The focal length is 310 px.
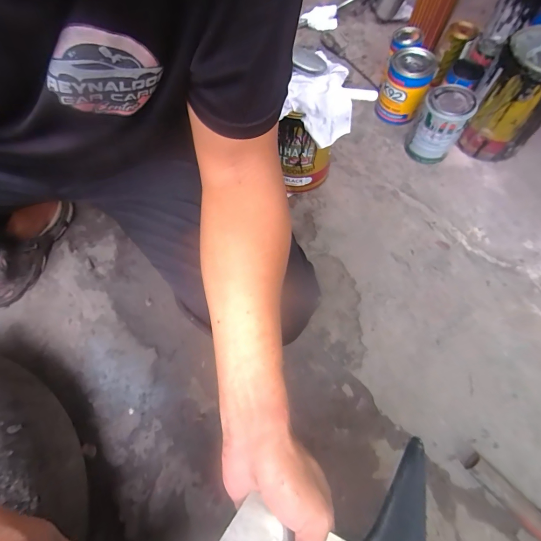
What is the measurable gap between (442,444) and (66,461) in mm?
605

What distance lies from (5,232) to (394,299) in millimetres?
746

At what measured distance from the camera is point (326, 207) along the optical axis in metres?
0.734

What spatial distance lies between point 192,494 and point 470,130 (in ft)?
3.087

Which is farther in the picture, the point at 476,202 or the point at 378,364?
the point at 476,202

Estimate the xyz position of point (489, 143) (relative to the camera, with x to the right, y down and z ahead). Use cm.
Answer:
(50.0, -29.0, 71.6)

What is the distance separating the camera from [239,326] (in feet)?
0.885

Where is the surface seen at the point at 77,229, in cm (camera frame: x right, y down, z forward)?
(-42.3, -8.9, 67.4)

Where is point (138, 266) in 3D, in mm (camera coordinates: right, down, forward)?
(-288, -10, 672)

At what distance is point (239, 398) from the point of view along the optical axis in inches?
10.13

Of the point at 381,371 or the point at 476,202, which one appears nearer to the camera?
the point at 381,371

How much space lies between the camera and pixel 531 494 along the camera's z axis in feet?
1.630

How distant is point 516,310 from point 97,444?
0.822 meters

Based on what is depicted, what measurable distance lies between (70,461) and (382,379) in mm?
530

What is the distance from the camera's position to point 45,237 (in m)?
0.647

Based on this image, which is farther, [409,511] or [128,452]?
[128,452]

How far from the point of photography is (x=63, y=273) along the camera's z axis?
650mm

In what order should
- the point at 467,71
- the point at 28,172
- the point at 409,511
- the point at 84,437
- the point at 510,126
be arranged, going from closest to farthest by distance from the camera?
the point at 409,511, the point at 28,172, the point at 84,437, the point at 510,126, the point at 467,71

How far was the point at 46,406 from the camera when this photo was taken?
506 millimetres

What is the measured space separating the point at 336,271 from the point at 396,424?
30.2cm

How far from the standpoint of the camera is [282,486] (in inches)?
8.94

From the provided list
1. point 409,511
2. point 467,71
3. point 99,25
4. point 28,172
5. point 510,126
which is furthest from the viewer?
point 467,71

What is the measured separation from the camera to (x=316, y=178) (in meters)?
0.736
